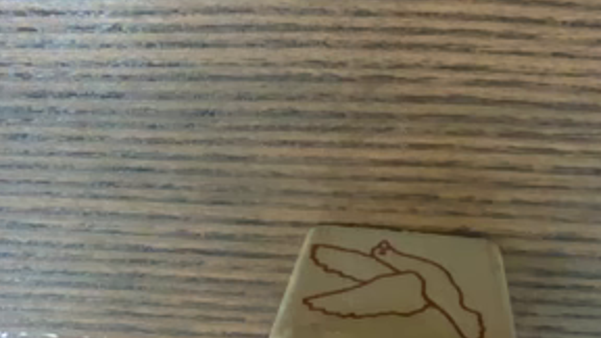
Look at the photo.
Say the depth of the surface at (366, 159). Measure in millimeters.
100
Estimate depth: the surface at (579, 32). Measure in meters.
0.088
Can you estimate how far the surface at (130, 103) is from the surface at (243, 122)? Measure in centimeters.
1.7
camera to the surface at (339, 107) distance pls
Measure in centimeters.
9.8
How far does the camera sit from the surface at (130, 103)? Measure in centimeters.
10.4
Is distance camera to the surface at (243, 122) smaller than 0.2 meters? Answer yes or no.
Yes
